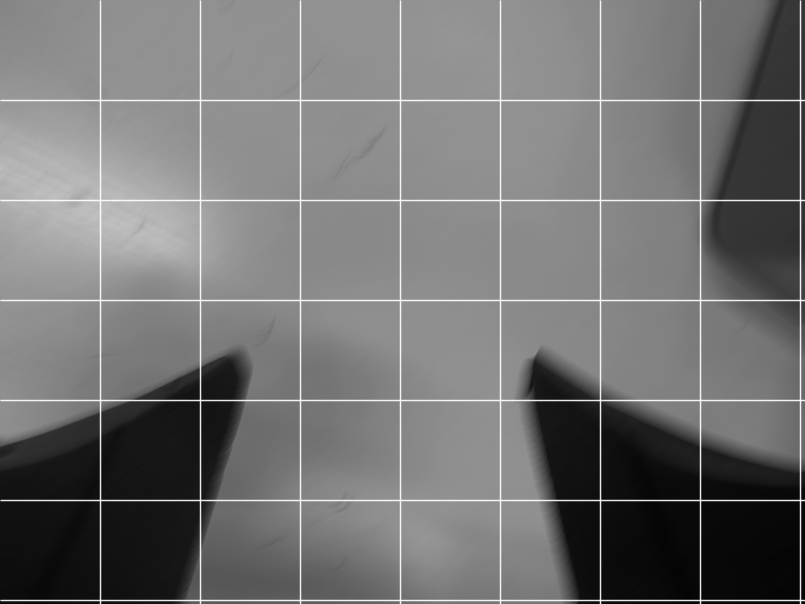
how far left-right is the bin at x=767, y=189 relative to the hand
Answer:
31.4 centimeters right
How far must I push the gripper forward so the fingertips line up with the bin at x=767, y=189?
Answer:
26.1 centimeters
